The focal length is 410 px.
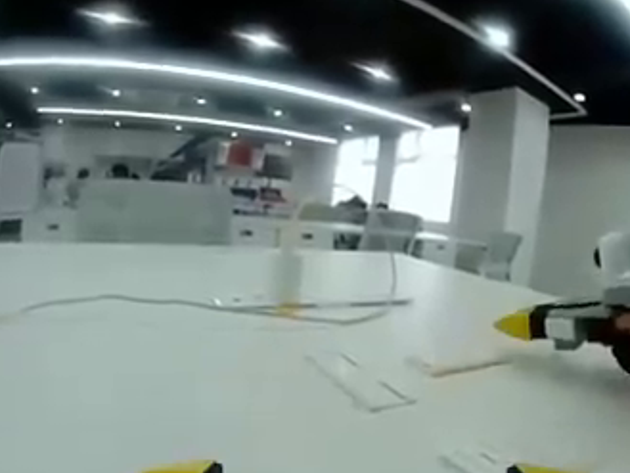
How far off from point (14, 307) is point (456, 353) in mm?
526

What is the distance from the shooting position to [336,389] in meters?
0.28

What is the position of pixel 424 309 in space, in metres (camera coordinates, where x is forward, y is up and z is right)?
(0.577, -0.105, 0.160)

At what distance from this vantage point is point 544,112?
4.42 m

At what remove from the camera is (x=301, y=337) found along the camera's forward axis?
40.2 cm

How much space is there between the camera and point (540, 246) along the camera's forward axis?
4690 millimetres

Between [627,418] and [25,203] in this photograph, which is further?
[25,203]

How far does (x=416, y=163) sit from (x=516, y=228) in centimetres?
208.6

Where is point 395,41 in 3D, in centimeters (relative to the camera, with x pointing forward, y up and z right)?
(397.5, 212.6, 78.5)

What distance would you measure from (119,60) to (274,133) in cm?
252.7

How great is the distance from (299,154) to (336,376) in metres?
5.83

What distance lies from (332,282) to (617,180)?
190.18 inches

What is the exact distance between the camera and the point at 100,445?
17.7cm

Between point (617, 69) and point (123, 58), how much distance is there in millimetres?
5428

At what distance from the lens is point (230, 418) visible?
0.23 metres

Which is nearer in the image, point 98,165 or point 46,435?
point 46,435

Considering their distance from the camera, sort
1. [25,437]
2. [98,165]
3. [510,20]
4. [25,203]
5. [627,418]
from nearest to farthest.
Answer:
[25,437] < [627,418] < [25,203] < [510,20] < [98,165]

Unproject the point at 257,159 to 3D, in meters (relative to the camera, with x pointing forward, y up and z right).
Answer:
(5.756, 1.105, -0.826)

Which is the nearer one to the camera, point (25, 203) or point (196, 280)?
point (196, 280)

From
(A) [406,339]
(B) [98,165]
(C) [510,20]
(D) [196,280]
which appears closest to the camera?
(A) [406,339]

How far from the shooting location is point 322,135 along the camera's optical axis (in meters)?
6.11

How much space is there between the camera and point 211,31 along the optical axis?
4.02 meters

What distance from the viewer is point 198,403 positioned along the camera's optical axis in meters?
0.24
